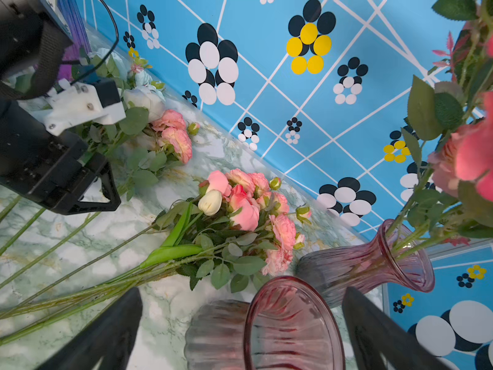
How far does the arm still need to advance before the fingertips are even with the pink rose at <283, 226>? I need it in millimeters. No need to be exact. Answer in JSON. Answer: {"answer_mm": 238}
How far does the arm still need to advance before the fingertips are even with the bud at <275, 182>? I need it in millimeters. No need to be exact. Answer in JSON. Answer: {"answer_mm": 380}
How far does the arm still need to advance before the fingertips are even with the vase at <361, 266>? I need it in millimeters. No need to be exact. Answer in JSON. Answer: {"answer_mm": 179}
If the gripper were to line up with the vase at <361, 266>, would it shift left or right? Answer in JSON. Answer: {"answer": "right"}
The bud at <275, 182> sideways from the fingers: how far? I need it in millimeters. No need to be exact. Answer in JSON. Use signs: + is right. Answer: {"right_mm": 90}
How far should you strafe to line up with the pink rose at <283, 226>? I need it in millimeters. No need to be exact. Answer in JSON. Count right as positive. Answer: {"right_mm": 83}
